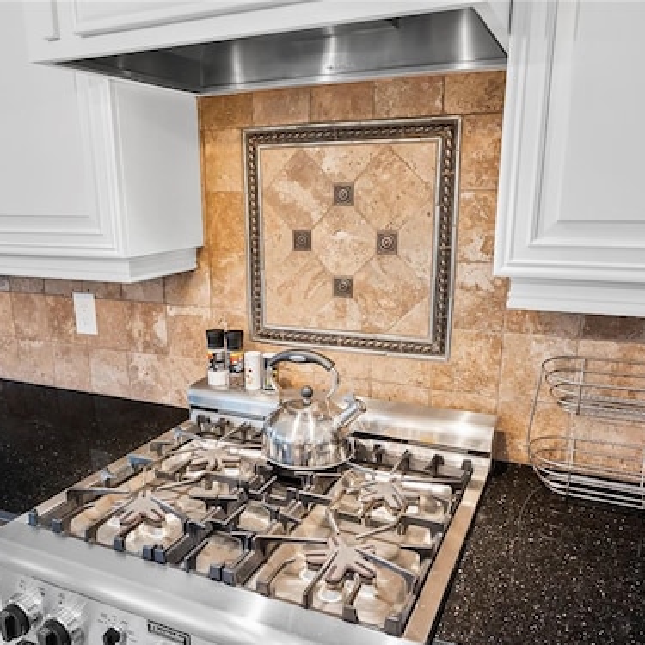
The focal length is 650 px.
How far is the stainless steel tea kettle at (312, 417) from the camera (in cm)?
131.4
